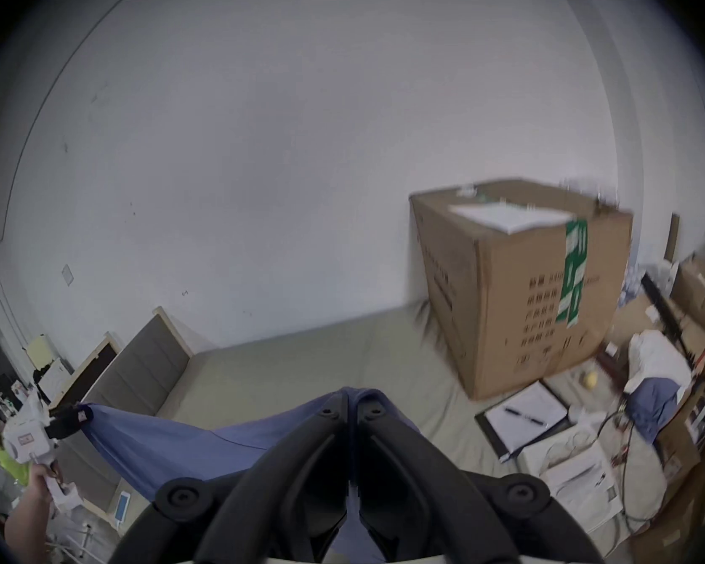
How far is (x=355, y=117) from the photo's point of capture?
31.55 inches

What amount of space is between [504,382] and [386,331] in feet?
1.786

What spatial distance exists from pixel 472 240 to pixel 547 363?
0.486m

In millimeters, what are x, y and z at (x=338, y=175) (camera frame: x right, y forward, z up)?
(-56, 907, 431)

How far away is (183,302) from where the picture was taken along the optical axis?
45.63 inches

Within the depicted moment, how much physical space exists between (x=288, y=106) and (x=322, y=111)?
0.455 ft

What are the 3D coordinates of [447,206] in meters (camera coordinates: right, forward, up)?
(0.276, 0.646, 0.222)

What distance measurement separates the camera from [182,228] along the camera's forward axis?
97.6cm

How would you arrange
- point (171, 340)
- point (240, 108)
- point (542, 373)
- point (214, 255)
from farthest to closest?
point (171, 340)
point (214, 255)
point (240, 108)
point (542, 373)

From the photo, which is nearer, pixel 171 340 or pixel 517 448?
pixel 517 448

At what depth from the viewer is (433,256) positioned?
32.04 inches

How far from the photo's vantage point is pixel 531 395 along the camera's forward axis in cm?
52.0

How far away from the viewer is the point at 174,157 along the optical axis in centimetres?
82.0

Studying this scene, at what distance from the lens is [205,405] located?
855mm

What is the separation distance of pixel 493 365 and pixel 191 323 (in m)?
1.513

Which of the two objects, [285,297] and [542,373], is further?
[285,297]

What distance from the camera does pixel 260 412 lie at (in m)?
0.772

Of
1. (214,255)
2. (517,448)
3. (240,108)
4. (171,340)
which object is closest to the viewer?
(517,448)

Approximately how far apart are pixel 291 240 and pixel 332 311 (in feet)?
1.322

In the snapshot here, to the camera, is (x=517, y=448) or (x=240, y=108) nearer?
(x=517, y=448)

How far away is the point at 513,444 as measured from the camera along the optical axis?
0.420 metres

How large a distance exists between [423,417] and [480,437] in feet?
0.590

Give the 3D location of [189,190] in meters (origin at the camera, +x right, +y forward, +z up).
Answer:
(-0.751, 0.898, 0.439)
